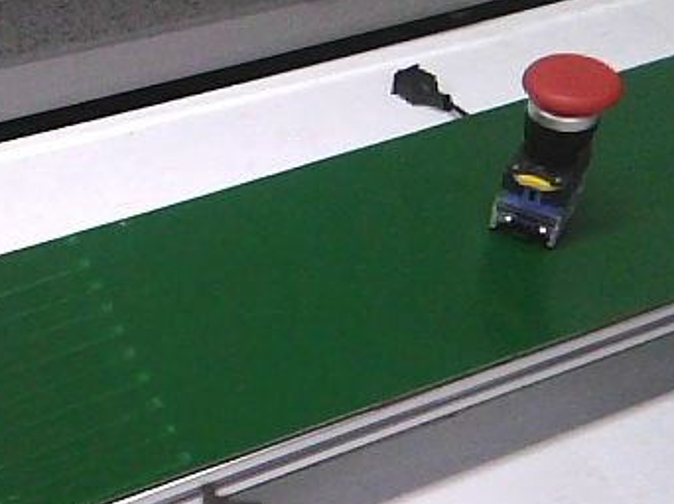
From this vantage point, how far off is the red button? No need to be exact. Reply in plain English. 15 inches, roughly.
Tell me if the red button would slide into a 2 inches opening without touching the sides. Yes.
